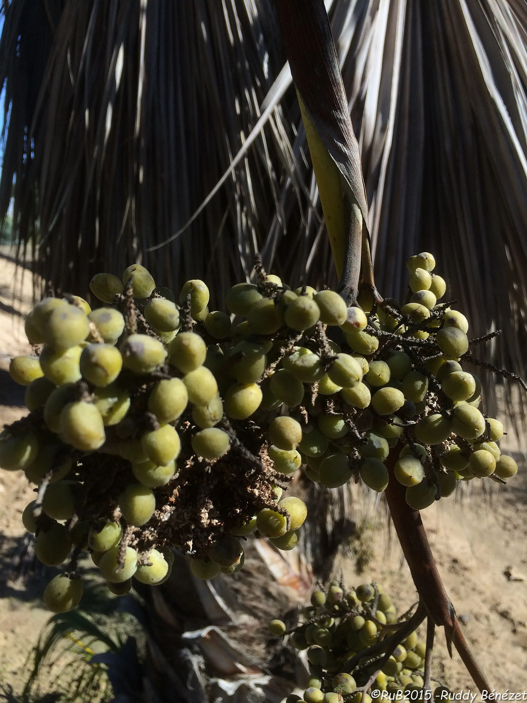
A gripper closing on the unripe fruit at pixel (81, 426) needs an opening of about 20 mm.
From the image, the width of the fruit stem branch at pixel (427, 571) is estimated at 18 mm.
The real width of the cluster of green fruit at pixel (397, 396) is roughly 131 mm.
